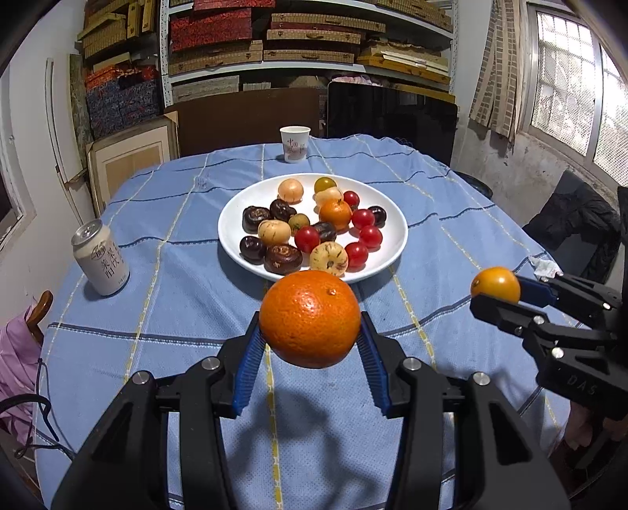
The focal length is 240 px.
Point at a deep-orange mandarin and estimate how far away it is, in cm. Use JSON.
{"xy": [310, 318], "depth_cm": 9.3}
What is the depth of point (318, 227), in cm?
30.3
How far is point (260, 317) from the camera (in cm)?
10.2
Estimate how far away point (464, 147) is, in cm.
141.7
